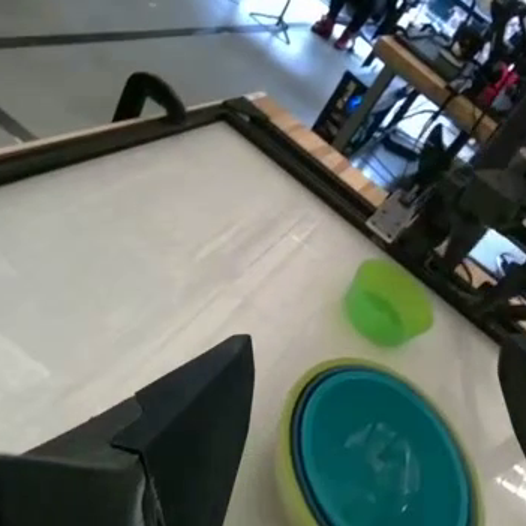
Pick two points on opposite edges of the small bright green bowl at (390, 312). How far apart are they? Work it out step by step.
True size ≈ 11.1 cm
Edges: (354, 276), (419, 334)
Size in the image = sqrt((419 - 354)^2 + (334 - 276)^2) = 87 px
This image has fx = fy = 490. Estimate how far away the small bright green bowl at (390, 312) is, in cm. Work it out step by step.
Depth = focal length * true size / size in the image = 490 * 11.1 / 87 = 62.5 cm
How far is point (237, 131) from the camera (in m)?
0.77
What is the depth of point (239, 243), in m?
0.58
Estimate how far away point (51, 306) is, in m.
0.38
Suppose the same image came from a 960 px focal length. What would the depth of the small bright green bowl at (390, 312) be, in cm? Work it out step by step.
Depth = focal length * true size / size in the image = 960 * 11.1 / 87 = 122.5 cm
